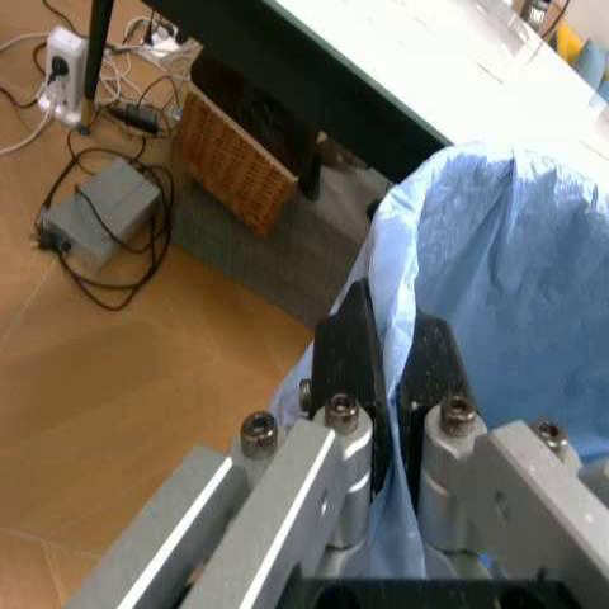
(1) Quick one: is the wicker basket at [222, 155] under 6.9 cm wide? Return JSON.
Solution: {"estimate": false}
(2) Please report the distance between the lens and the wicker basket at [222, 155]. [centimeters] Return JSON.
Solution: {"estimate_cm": 98.9}
